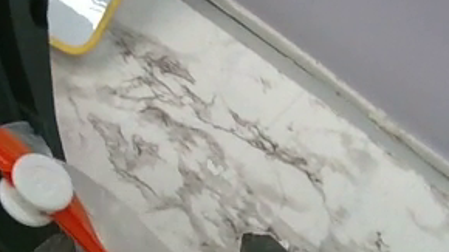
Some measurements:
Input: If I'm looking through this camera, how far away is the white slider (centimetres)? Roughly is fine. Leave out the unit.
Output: 16
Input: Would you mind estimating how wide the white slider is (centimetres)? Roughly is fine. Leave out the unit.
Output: 2
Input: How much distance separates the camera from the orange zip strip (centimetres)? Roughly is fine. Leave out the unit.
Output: 16
